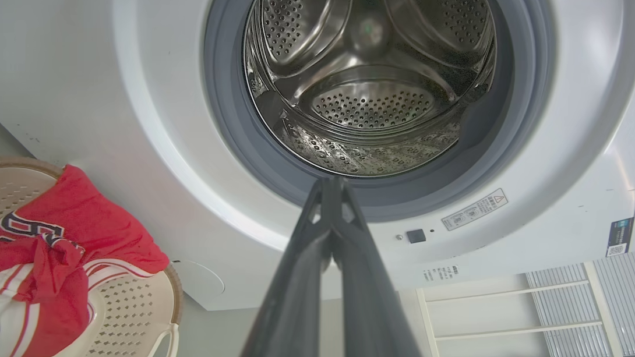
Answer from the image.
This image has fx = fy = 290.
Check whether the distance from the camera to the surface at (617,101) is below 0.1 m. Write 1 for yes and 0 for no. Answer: 0
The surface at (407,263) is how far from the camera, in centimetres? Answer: about 41.2 cm
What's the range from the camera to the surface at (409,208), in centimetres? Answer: about 36.9 cm
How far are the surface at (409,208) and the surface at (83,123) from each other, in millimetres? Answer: about 419 mm
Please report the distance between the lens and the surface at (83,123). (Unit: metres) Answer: about 0.360 m
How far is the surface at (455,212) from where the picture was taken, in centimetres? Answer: about 36.3 cm
